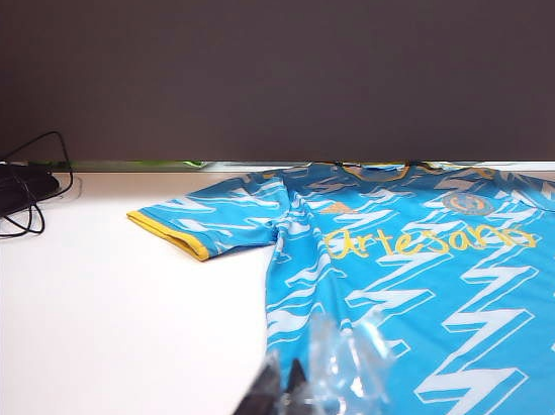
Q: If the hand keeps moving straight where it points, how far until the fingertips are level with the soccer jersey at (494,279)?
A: 0.328 m ahead.
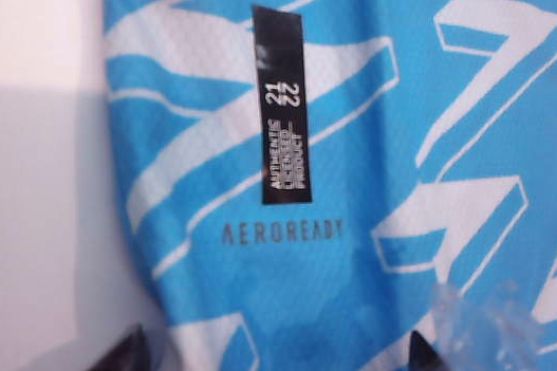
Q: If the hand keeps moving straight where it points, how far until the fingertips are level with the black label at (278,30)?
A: 0.058 m ahead.
